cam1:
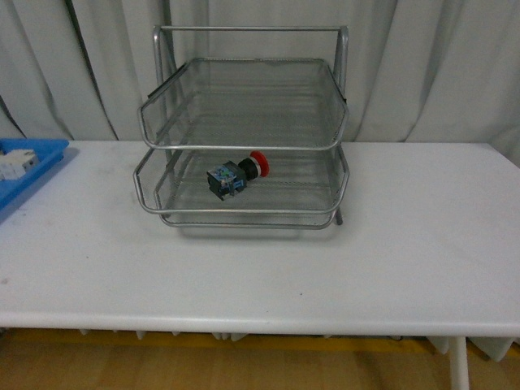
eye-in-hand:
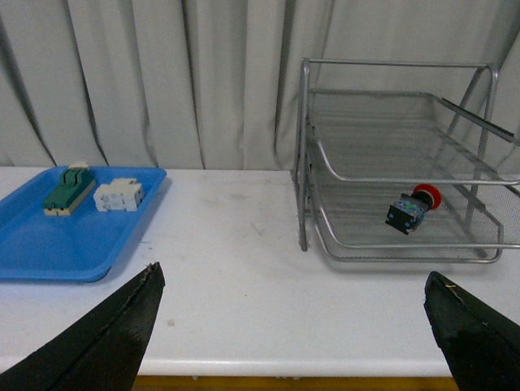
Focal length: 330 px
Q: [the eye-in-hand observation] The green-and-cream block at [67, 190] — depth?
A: 0.607 meters
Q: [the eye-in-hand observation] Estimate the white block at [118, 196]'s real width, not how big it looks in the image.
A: 0.087 meters
